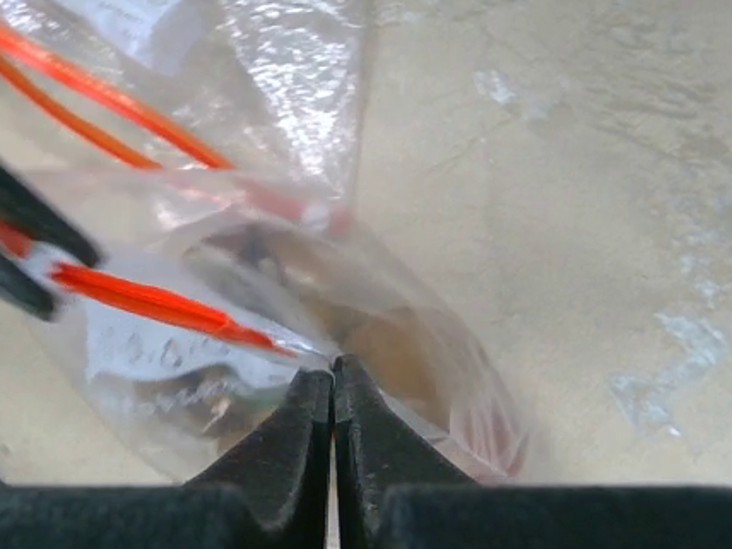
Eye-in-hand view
The nearer to the camera, of the surface at (619, 247) and the surface at (336, 86), is the surface at (619, 247).
From the viewpoint of this photo, the surface at (118, 459) is 403 millimetres away.
Looking at the surface at (433, 129) and the surface at (351, 430), what sits nearer the lens is the surface at (351, 430).
The distance between the lens and the surface at (536, 48) is 357 millimetres.
The distance between the lens and the surface at (26, 448) is 428 millimetres.
